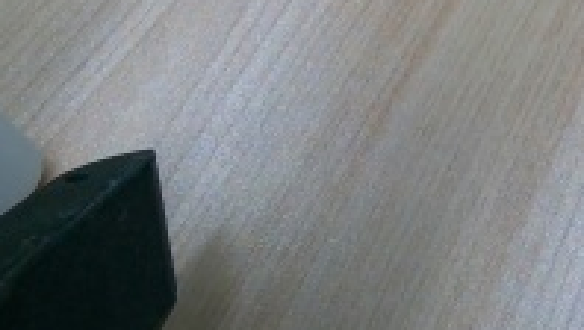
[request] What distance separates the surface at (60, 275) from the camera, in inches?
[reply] 2.7 in.
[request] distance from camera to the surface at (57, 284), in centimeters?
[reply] 7.0 cm.
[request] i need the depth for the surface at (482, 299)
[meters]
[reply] 0.094 m.
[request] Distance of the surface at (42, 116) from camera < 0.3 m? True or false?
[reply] True.
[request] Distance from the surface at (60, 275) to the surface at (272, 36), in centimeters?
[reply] 6.2 cm.
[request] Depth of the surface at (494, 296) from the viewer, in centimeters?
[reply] 9.3 cm.
